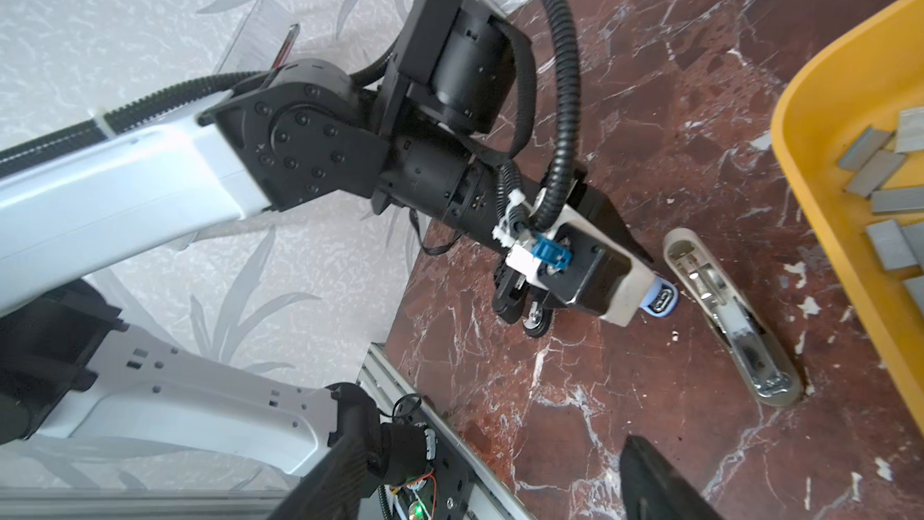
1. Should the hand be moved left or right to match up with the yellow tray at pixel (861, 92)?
right
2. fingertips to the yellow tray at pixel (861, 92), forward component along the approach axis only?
16.6 centimeters
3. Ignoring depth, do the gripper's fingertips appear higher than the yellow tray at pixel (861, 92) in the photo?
no
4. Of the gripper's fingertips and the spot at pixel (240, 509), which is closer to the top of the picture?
the gripper's fingertips
